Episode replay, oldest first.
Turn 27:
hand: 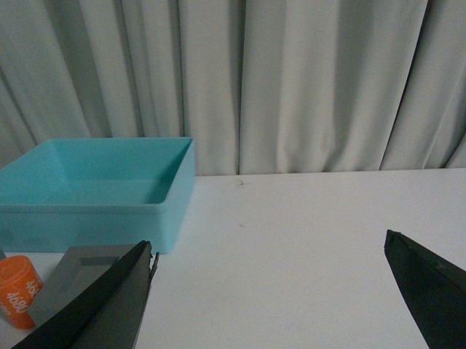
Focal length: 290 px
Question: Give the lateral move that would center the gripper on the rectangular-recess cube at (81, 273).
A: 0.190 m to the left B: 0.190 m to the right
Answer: A

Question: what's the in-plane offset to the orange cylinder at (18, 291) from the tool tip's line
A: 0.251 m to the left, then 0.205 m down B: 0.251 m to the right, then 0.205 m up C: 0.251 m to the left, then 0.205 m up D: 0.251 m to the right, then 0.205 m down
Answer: A

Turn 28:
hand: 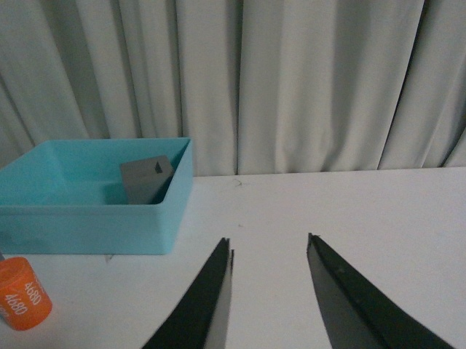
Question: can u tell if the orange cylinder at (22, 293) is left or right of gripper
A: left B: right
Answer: A

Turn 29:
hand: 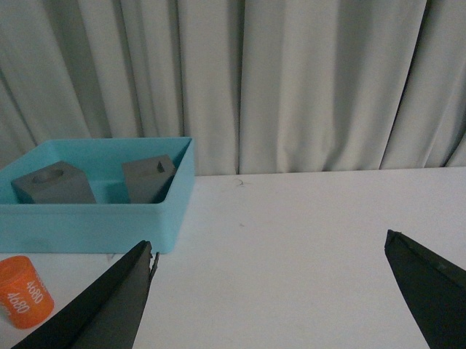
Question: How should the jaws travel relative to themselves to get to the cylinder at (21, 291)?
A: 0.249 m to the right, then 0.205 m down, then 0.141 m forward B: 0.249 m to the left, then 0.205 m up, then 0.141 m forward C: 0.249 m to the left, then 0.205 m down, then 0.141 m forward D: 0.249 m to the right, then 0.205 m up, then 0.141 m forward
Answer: C

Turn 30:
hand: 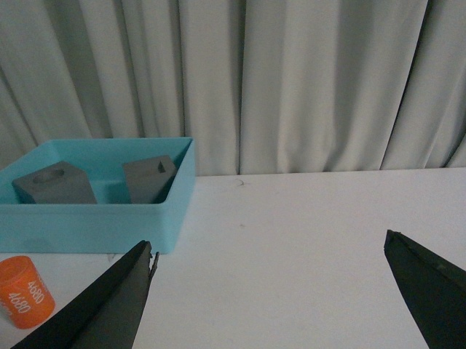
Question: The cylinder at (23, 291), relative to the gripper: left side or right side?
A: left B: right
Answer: A

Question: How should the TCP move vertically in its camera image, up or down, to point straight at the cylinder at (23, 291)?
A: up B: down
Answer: B

